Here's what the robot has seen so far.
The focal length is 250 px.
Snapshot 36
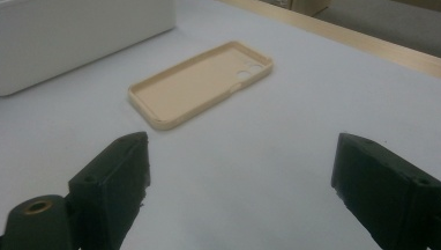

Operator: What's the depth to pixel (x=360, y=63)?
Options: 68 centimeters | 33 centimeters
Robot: 33 centimeters
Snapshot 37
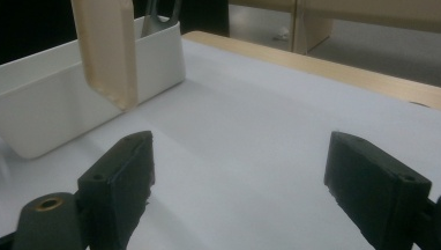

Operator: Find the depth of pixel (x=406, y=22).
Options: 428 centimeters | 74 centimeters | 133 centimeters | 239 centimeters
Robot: 133 centimeters
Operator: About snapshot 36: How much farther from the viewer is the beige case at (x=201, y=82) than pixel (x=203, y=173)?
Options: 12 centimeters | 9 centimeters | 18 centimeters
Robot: 9 centimeters
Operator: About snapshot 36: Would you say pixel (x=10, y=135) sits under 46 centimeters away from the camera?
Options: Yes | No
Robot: Yes
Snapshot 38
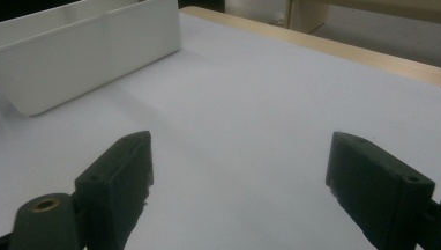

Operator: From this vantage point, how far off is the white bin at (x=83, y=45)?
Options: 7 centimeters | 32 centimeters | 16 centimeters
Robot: 32 centimeters
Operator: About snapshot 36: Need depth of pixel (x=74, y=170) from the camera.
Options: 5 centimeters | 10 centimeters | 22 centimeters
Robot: 22 centimeters
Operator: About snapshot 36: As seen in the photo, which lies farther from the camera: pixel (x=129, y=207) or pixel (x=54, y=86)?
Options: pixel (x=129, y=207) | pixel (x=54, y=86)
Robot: pixel (x=54, y=86)
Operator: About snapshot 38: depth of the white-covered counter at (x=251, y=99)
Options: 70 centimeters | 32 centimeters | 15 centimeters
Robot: 32 centimeters
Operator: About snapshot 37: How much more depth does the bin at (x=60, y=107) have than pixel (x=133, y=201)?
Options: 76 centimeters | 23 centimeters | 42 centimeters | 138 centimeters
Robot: 23 centimeters
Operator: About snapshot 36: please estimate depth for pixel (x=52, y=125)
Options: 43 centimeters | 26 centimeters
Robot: 26 centimeters
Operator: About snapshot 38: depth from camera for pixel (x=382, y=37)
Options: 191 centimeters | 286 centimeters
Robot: 191 centimeters
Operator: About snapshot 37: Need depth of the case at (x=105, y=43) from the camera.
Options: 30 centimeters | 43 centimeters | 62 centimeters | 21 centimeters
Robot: 21 centimeters
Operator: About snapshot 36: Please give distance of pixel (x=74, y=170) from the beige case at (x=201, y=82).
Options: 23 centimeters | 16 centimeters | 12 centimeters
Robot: 16 centimeters
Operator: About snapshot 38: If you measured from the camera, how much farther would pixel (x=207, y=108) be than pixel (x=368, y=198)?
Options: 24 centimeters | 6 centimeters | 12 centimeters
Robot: 24 centimeters
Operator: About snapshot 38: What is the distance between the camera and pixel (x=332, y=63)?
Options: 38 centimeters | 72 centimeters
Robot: 38 centimeters
